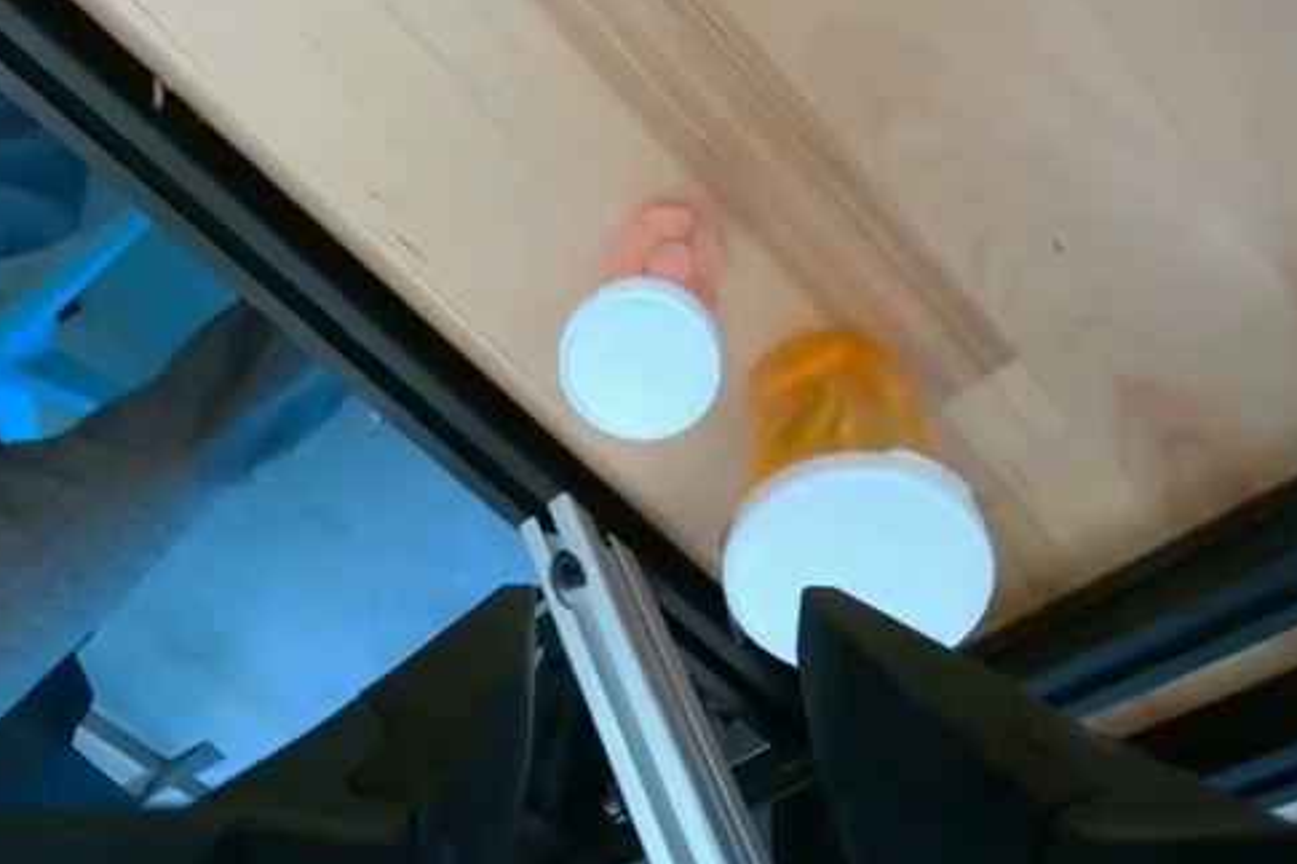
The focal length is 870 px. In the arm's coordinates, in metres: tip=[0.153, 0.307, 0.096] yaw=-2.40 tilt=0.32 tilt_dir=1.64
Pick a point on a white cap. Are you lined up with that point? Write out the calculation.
White cap: at (643, 351)
Going straight down, the gripper lands at: (740, 289)
Gap right in the image ≈ -0.013 m
Gap up in the image ≈ 0.014 m, after correcting for the viewing angle (in raw pixels, the point is below the landing spot)
Image right, in the arm's axes = (cos(yaw), sin(yaw)) = (cos(-2.40), sin(-2.40)) = (-0.737, -0.675)
Image up, in the arm's axes = (-sin(yaw), cos(yaw)) = (0.675, -0.737)
Move = gap right * image right + gap up * image up = -0.013 * (-0.737, -0.675) + 0.014 * (0.675, -0.737) = (0.019, -0.002) m
New position = tip + move = (0.153, 0.307) + (0.019, -0.002) = (0.172, 0.305) m
Length of the move = sqrt(0.019^2 + (-0.002)^2) = 0.019 m
Lined up (within 0.02 m)? 0.019 < 0.02, so yes
